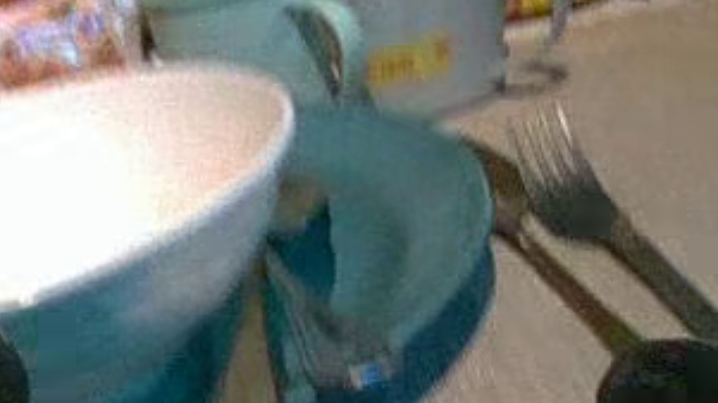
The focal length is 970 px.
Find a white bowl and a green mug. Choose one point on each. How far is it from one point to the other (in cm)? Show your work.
White bowl: pixel (82, 215), depth: about 32.4 cm
Green mug: pixel (246, 5), depth: about 40.3 cm
Difference in the image plane: about 10.8 cm
Depth difference = 40.3 - 32.4 = 7.9 cm
Total distance = sqrt(difference in the image plane^2 + depth difference^2) = sqrt(10.8^2 + 7.9^2) = 13.4 cm
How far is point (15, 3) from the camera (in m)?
0.530
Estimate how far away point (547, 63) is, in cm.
45.3
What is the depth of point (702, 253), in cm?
28.4
